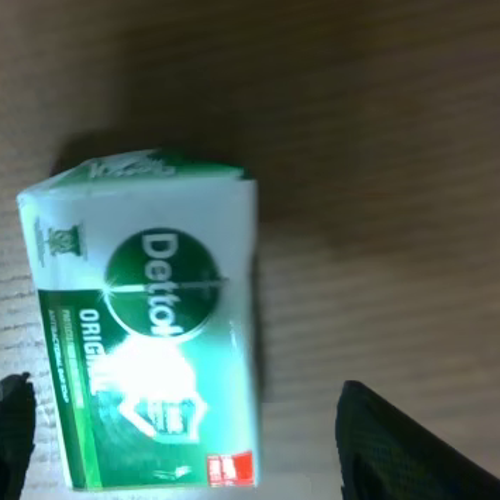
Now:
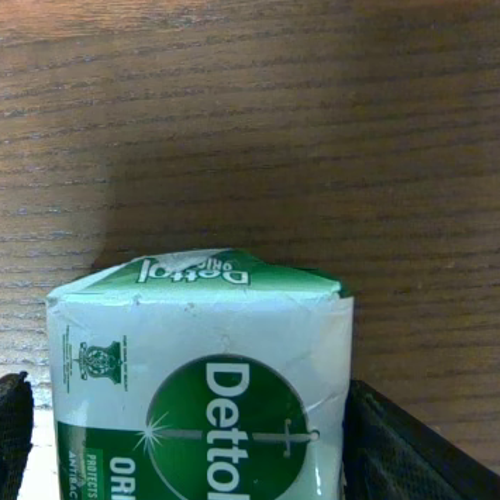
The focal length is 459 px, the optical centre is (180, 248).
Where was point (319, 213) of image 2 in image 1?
[233, 106]
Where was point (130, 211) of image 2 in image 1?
[69, 124]
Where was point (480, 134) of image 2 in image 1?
[369, 16]
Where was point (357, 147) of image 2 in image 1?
[260, 40]
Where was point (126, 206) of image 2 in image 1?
[64, 119]
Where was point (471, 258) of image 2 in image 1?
[366, 131]
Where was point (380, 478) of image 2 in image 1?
on the gripper
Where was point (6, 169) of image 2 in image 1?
out of view
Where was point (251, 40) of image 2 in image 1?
out of view
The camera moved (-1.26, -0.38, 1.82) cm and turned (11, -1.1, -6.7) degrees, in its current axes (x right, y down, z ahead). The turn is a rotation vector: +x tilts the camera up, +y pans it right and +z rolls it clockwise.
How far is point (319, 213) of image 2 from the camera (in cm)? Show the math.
Same point in image 1: (233, 106)
Lens distortion: small
Corrected for the turn = (233, 106) rotated by (-11, 1.1, 6.7) degrees = (250, 205)
Shift in x = 250 - 319 = -69 px
Pixels from centre = 250 - 180 = 70 px
Depth = (focal length × move right - pixels from centre × move ahead) / shift = (459 × (-1.26) - 70 × 1.82) / (-69) = (-578.34 - 127.4) / (-69) = -705.74 / (-69) = 10.2 cm
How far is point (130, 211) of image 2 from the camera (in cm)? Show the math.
Same point in image 1: (69, 124)
Lens distortion: small
Corrected for the turn = (69, 124) rotated by (-11, 1.1, 6.7) degrees = (92, 204)
Shift in x = 92 - 130 = -38 px
Pixels from centre = 92 - 180 = -88 px
Depth = (focal length × move right - pixels from centre × move ahead) / shift = (459 × (-1.26) - (-88) × 1.82) / (-38) = (-578.34 - (-160.16)) / (-38) = -418.18 / (-38) = 11.0 cm
